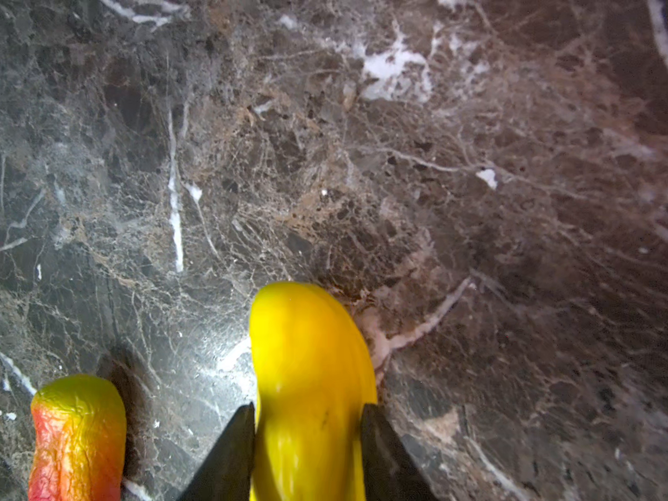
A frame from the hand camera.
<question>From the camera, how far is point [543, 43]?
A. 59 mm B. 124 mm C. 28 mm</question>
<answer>B</answer>
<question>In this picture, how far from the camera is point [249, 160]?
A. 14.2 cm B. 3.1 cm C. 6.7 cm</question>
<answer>A</answer>
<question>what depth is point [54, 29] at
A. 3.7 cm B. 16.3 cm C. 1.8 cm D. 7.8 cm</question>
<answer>B</answer>
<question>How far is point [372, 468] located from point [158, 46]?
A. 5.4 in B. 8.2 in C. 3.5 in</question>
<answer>B</answer>
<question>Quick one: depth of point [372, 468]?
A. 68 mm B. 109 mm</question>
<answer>A</answer>
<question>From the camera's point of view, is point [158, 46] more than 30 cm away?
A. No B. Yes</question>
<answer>A</answer>
